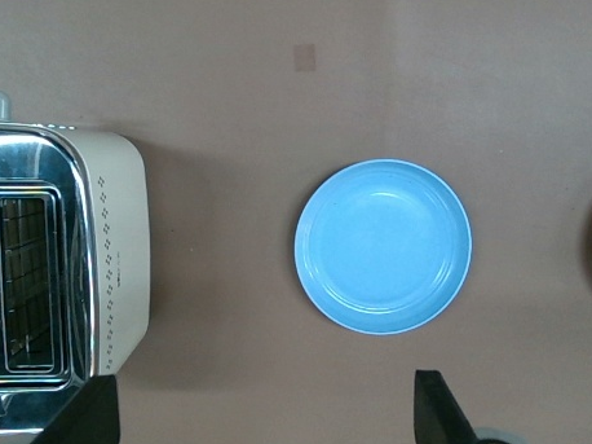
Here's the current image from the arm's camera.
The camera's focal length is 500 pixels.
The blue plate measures 198 millimetres across.
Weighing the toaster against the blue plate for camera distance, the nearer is the toaster.
